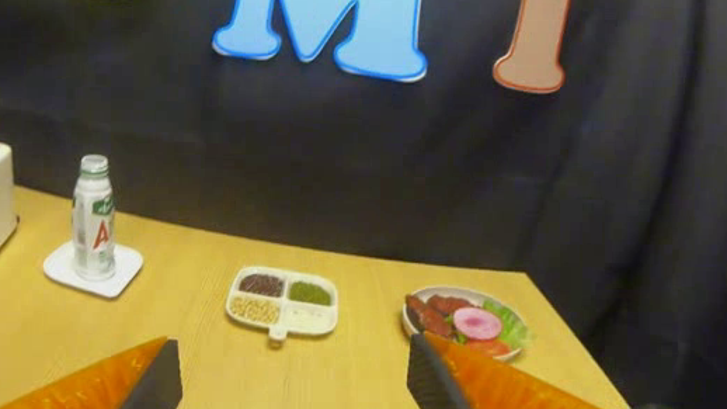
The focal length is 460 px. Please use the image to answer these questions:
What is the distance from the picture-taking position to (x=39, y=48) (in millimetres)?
509

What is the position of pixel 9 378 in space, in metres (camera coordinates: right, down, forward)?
(-0.290, 0.183, 0.280)

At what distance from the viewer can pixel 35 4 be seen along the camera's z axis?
48.1 cm

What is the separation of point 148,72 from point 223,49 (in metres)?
0.111

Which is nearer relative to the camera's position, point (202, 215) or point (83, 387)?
point (83, 387)

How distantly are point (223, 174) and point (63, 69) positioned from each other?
29.8 cm

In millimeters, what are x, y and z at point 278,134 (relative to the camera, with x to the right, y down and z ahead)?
(-111, -105, 589)

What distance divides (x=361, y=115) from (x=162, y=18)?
1.004ft

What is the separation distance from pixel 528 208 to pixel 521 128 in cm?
13.8

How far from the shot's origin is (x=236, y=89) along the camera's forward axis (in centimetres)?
56.2

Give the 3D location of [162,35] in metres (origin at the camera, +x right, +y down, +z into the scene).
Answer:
(-0.261, -0.251, 0.523)

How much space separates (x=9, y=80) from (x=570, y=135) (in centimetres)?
84.7

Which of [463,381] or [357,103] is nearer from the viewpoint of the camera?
[463,381]

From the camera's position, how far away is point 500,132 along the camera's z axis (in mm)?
617

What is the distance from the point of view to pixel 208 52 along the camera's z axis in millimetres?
541

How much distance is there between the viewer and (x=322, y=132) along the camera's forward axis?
594 millimetres

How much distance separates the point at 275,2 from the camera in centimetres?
52.5

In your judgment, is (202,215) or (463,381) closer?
(463,381)

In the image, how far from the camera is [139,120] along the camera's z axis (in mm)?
565

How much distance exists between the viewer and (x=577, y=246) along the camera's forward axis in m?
0.680

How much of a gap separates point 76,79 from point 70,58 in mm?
37
